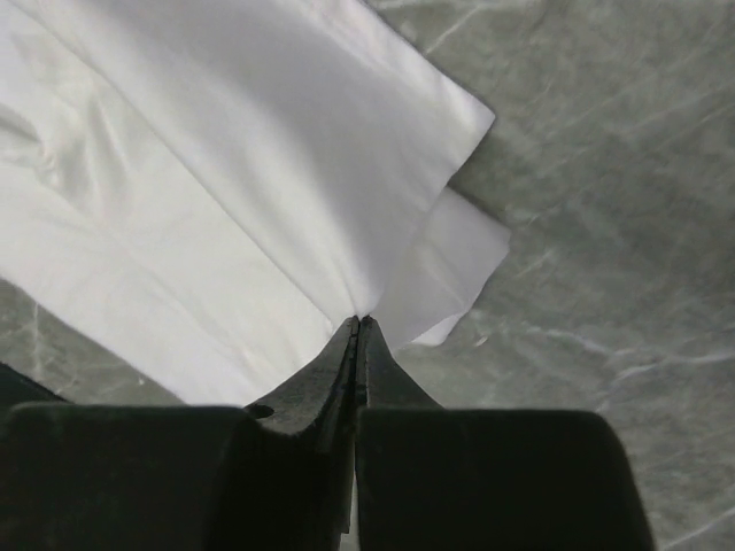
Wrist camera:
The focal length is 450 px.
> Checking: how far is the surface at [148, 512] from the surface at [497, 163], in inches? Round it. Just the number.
9
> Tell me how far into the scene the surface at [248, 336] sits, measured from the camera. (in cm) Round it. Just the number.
31
